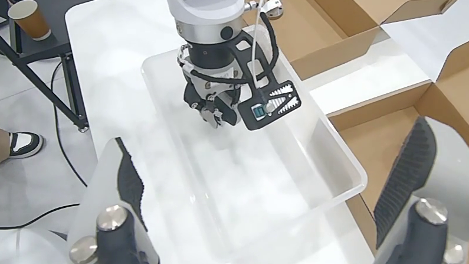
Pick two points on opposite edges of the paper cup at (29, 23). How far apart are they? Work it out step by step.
True size ≈ 11.3 cm
Edges: (19, 1), (38, 40)
Size in pixels = √((38 − 19)² + (40 − 1)²) = 43 px
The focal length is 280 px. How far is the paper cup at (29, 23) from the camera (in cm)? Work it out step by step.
Distance = focal length × true size / size in pixels = 280 × 11.3 / 43 = 73.6 cm
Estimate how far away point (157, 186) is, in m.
0.405
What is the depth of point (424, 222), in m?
0.073
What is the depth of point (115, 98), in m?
0.472
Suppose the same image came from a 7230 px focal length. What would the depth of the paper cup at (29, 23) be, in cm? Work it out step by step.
Distance = focal length × true size / size in pixels = 7230 × 11.3 / 43 = 1900.0 cm
